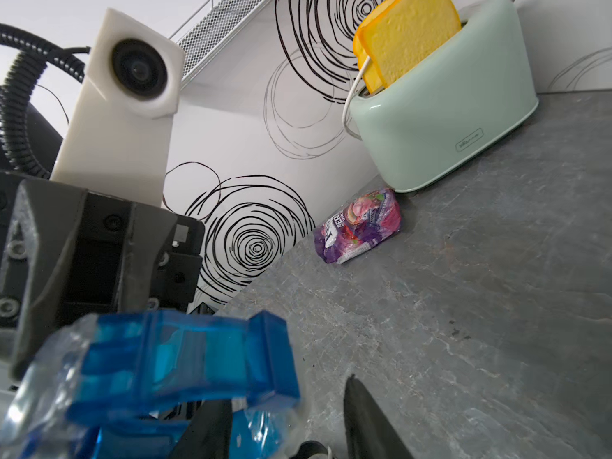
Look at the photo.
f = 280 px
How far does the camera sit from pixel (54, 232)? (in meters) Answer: 0.091 meters
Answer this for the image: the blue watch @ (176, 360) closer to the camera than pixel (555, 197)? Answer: yep
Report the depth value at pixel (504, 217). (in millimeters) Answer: 345 millimeters
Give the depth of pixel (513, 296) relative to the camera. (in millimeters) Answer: 278 millimeters
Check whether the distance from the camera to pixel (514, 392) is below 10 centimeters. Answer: nope
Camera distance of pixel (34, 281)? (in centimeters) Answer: 8.4 centimeters
